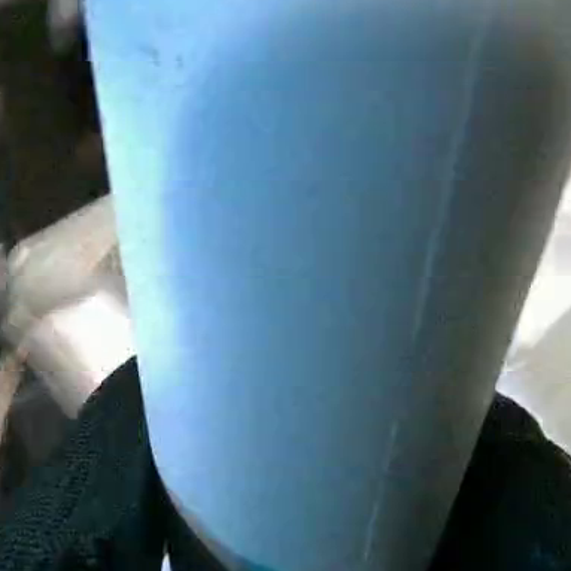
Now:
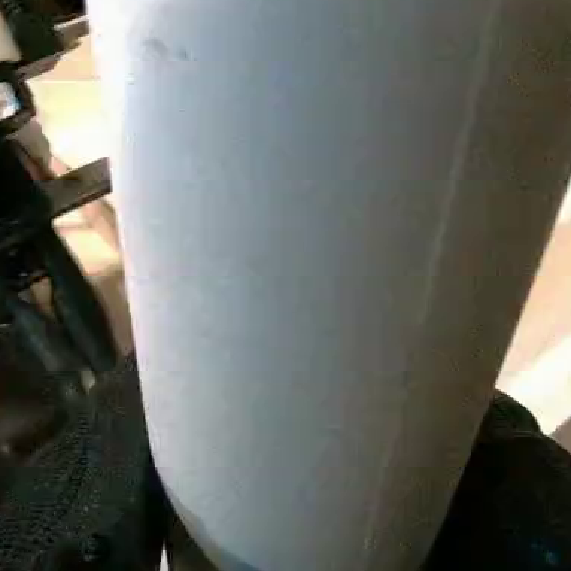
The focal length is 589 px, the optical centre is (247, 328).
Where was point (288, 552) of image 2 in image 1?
moved
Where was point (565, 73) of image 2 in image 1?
on the gripper
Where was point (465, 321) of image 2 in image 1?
on the gripper
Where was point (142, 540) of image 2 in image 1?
on the gripper
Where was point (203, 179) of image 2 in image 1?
moved
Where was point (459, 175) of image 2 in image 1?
on the gripper
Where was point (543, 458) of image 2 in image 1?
on the gripper
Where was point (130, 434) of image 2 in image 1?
on the gripper
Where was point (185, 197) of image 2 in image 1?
moved
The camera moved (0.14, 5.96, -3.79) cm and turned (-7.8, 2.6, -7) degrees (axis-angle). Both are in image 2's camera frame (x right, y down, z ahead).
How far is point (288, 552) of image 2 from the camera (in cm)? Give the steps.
In image 1: it moved, so can't triangulate
Depth ≈ 6.8 cm
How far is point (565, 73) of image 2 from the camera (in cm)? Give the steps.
In image 1: it moves with the camera, so can't triangulate
Depth ≈ 4.3 cm
